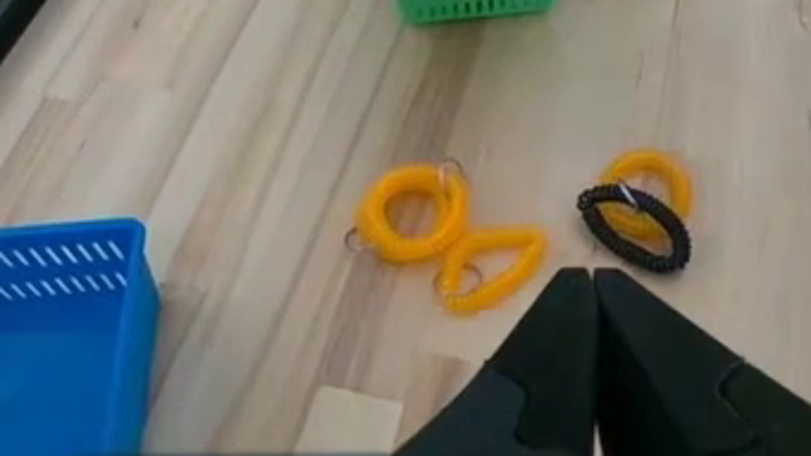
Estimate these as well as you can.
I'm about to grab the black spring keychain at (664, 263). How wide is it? 3.5 centimetres.
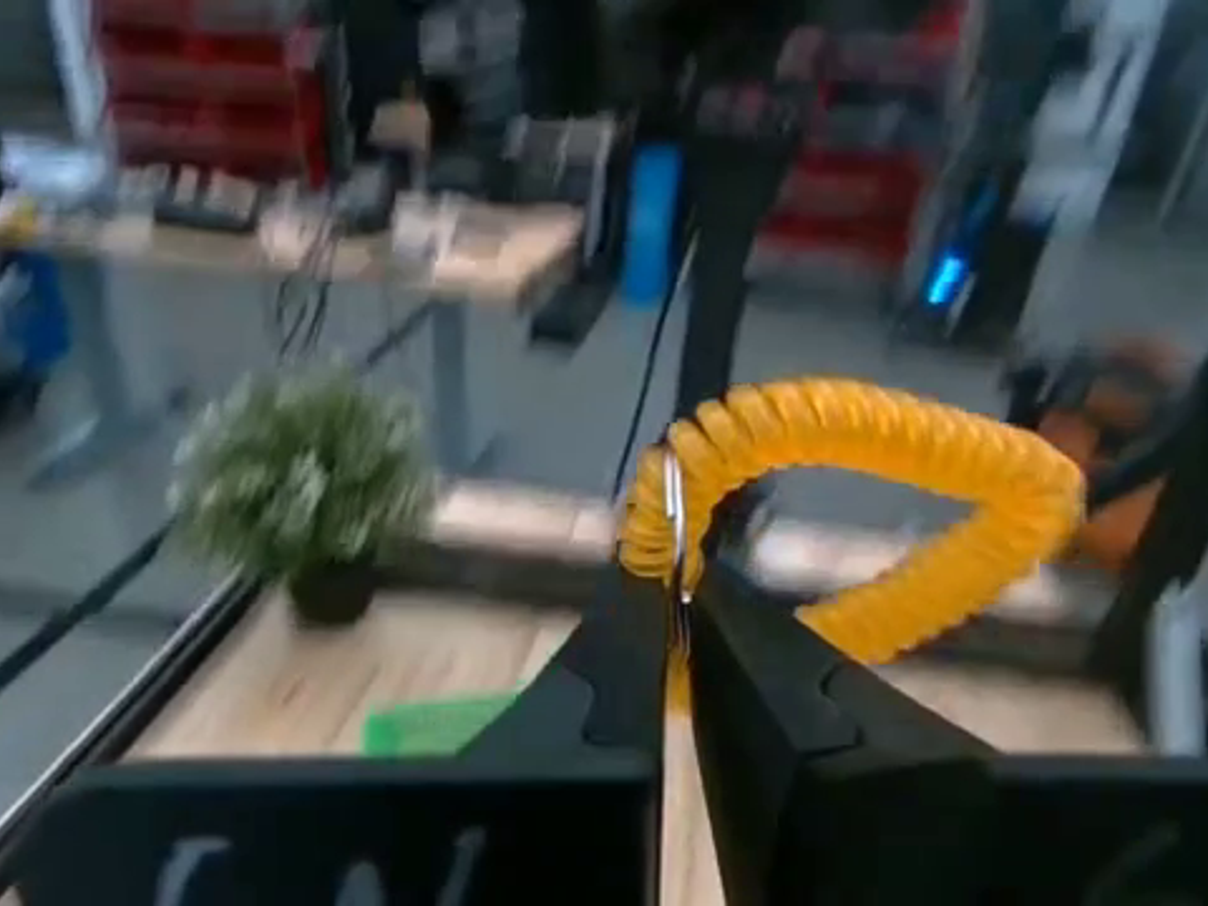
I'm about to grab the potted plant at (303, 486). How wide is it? 16.3 centimetres.
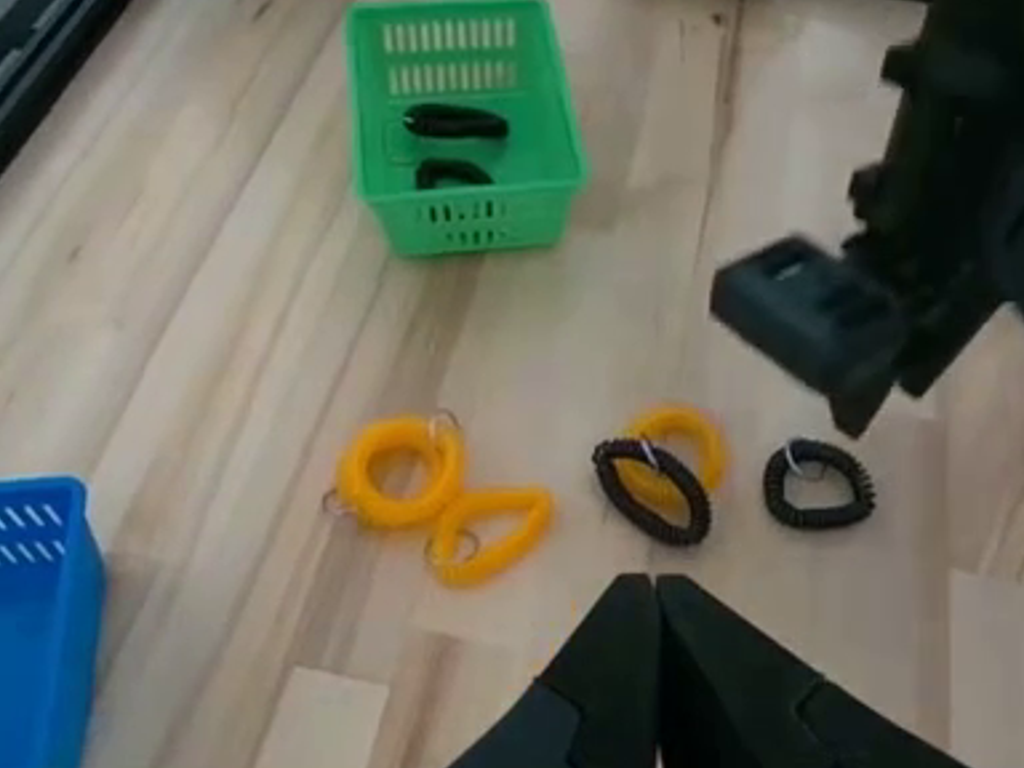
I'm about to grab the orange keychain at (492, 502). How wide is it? 3.7 centimetres.
